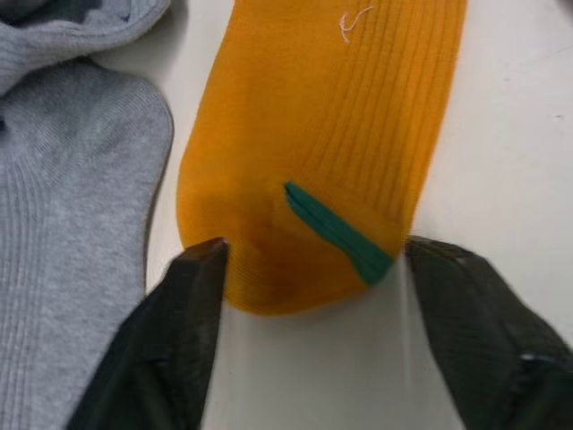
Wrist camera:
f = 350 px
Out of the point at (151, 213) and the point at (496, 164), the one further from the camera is the point at (151, 213).
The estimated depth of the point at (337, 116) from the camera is 9.9 cm.
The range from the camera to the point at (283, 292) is 9.4 cm.
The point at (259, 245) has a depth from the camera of 9.7 cm.
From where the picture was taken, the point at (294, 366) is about 9.9 cm away.
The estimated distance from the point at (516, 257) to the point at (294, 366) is 6.7 cm.
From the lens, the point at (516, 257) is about 9.2 cm away.
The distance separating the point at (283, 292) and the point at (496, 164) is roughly 6.9 cm.
